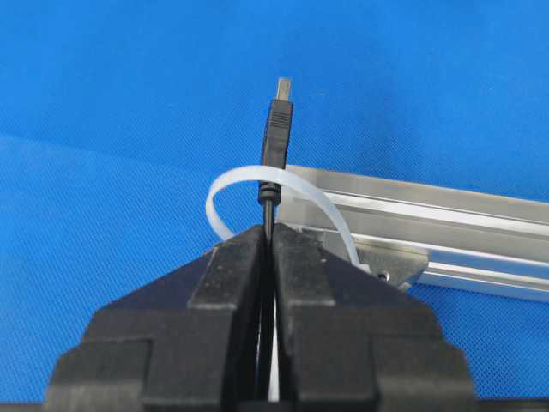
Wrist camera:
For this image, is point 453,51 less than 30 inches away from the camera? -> Yes
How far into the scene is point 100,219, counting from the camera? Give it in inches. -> The depth is 8.7 inches.
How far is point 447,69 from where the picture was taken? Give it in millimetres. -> Roughly 265 millimetres.
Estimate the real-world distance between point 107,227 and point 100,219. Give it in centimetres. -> 0.5 centimetres
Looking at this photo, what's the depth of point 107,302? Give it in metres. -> It's roughly 0.203 metres from the lens.
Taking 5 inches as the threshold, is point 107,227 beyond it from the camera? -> Yes
